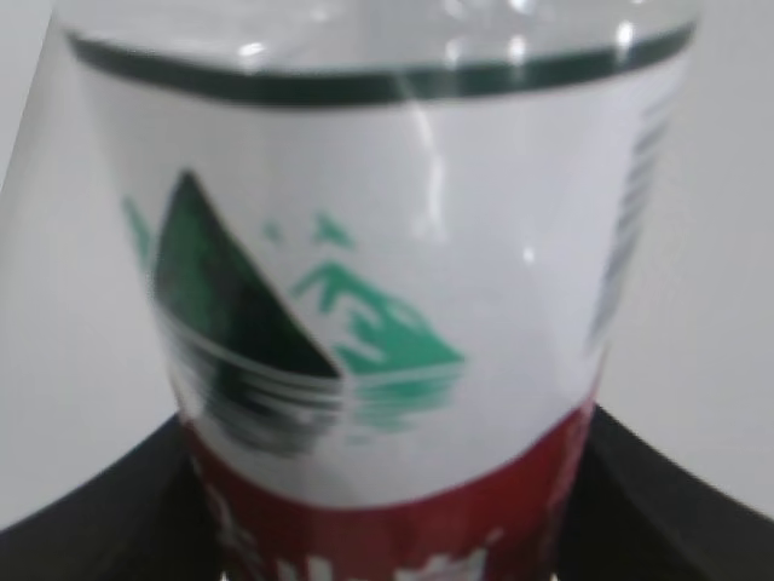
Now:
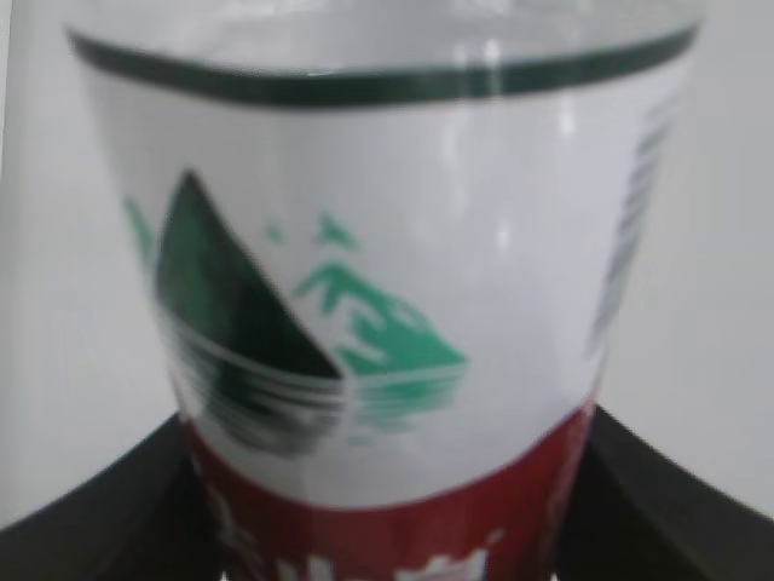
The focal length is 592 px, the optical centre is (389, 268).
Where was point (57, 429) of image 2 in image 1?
[32, 321]
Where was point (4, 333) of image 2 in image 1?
[0, 211]
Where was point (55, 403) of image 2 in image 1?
[36, 295]
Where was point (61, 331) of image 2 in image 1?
[59, 224]
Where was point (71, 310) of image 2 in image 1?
[75, 206]
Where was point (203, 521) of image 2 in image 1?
on the gripper
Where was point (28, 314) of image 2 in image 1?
[29, 198]
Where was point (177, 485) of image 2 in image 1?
on the gripper
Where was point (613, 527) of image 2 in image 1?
on the gripper
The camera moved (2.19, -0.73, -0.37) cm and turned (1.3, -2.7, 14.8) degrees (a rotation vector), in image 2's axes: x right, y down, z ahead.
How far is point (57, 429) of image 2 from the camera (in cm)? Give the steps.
Same point in image 1: (32, 321)
Lens distortion: small
Corrected for the turn = (32, 321) rotated by (-1.3, 2.7, -14.8) degrees = (94, 417)
Disparity in x = 94 - 57 = 37 px
Pixels from centre = 94 - 389 = -295 px
Depth = (focal length × move right - pixels from centre × move ahead) / disparity = (592 × 2.19 - (-295) × (-0.37)) / 37 = (1296.48 - 109.15) / 37 = 1187.33 / 37 = 32.1 cm
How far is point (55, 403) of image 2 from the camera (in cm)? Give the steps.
Same point in image 1: (36, 295)
Lens distortion: small
Corrected for the turn = (36, 295) rotated by (-1.3, 2.7, -14.8) degrees = (91, 391)
Disparity in x = 91 - 55 = 36 px
Pixels from centre = 91 - 389 = -298 px
Depth = (focal length × move right - pixels from centre × move ahead) / disparity = (592 × 2.19 - (-298) × (-0.37)) / 36 = (1296.48 - 110.26) / 36 = 1186.22 / 36 = 33.0 cm
